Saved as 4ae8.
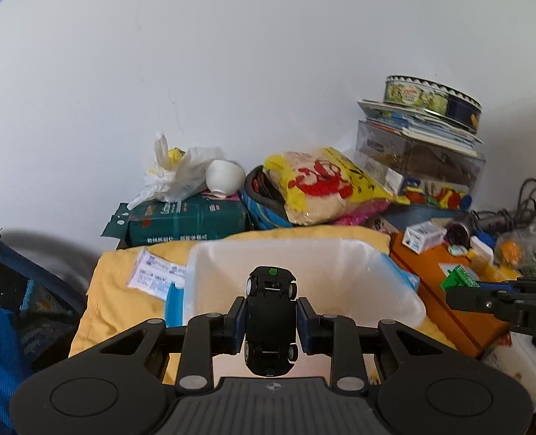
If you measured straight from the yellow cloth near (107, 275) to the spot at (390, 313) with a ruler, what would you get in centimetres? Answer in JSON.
{"estimate_cm": 47.9}

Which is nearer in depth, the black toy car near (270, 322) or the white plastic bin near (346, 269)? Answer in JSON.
{"estimate": "black toy car"}

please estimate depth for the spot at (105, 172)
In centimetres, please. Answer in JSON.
{"estimate_cm": 63.6}

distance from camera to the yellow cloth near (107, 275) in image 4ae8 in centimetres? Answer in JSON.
{"estimate_cm": 42.2}

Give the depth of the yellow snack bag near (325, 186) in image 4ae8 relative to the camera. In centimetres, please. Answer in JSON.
{"estimate_cm": 52.9}

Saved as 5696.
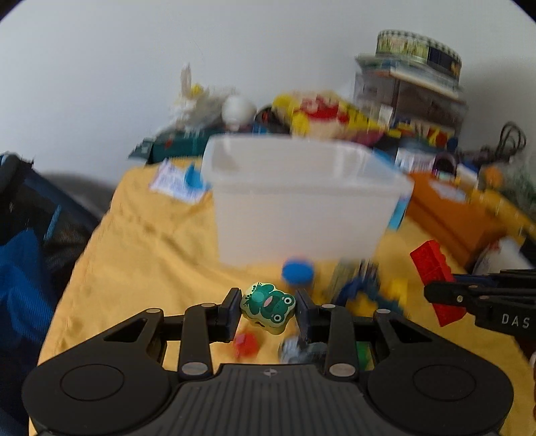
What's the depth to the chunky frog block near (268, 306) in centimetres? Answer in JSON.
{"estimate_cm": 14.0}

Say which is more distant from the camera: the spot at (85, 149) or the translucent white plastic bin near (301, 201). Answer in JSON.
{"estimate": "spot at (85, 149)"}

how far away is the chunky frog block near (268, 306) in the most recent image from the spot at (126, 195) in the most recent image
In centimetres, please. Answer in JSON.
{"estimate_cm": 42.9}

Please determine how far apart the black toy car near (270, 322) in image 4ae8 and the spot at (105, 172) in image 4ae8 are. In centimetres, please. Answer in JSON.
{"estimate_cm": 70.7}

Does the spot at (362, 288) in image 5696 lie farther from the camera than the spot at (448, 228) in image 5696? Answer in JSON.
{"estimate": false}

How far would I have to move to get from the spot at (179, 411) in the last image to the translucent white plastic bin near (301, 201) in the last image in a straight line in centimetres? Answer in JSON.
{"estimate_cm": 25.8}

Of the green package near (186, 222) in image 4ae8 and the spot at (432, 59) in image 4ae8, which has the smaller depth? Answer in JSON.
{"estimate": "green package near (186, 222) in image 4ae8"}

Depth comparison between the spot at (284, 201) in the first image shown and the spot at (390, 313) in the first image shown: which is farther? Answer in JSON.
{"estimate": "spot at (284, 201) in the first image shown"}

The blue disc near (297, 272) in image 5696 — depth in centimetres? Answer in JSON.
{"estimate_cm": 29.2}

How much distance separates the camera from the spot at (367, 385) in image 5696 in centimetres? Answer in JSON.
{"estimate_cm": 5.1}

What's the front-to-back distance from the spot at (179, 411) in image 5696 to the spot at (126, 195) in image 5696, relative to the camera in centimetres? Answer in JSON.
{"estimate_cm": 39.6}

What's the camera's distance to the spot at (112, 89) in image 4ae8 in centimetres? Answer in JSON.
{"estimate_cm": 54.4}

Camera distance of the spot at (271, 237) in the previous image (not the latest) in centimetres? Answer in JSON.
{"estimate_cm": 54.5}

